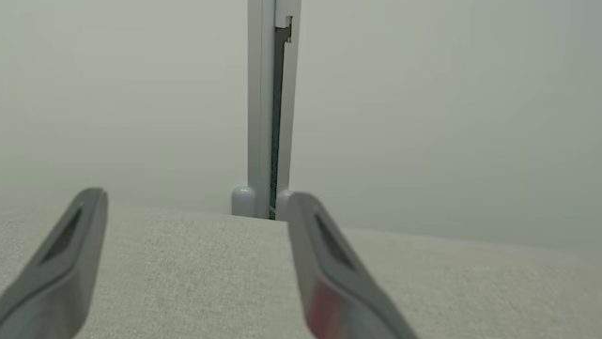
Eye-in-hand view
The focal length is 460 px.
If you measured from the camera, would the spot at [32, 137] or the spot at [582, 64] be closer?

The spot at [582, 64]

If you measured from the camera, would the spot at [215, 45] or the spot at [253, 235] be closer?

The spot at [253, 235]

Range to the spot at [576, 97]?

Approx. 63 cm

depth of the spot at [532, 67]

Approx. 62 cm

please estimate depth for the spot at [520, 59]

Approx. 62 cm

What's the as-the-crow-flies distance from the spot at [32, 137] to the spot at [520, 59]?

Approx. 73 cm

